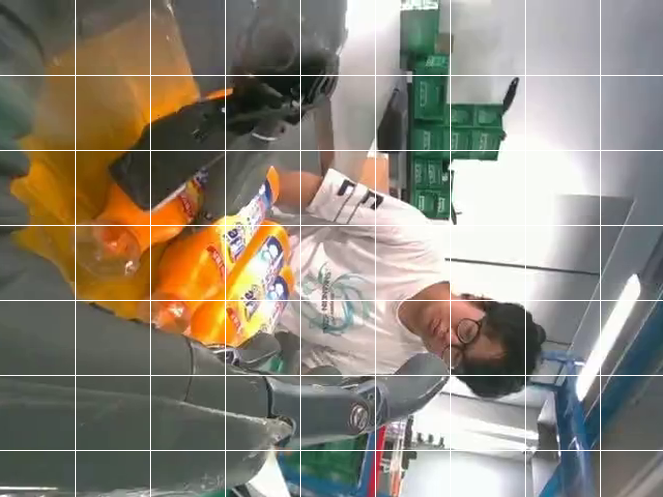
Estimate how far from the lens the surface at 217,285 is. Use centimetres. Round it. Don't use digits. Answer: Fifty-five centimetres
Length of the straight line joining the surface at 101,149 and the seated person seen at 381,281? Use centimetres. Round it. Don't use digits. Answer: Sixty-nine centimetres
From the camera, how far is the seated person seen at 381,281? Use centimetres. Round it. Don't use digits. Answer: One hundred one centimetres
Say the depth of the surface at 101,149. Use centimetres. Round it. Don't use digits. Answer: Forty-four centimetres
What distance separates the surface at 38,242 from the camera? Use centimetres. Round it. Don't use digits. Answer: Thirty-eight centimetres
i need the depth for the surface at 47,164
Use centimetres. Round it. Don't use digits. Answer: Thirty-nine centimetres
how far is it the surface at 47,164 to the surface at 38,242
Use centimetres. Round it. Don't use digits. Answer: Seven centimetres
